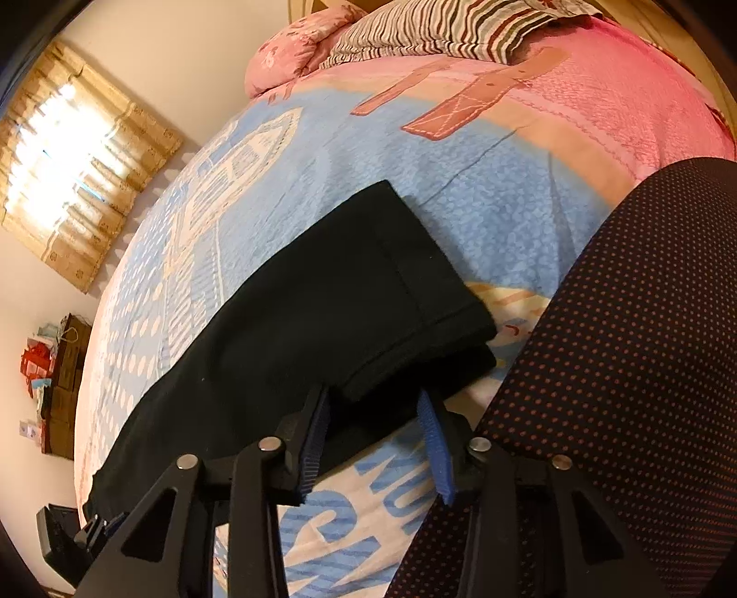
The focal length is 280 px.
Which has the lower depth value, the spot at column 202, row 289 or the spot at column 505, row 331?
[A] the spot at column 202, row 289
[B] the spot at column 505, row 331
B
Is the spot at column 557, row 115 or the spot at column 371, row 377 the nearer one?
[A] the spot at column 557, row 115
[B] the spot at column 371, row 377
B
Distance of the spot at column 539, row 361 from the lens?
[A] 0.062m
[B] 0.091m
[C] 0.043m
B
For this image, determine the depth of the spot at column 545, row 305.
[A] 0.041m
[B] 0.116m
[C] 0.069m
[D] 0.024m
B
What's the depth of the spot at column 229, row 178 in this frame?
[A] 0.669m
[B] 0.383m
B
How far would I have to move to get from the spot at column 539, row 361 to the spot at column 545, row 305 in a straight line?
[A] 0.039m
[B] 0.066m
A
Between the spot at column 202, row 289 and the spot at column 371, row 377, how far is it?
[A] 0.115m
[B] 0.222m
B
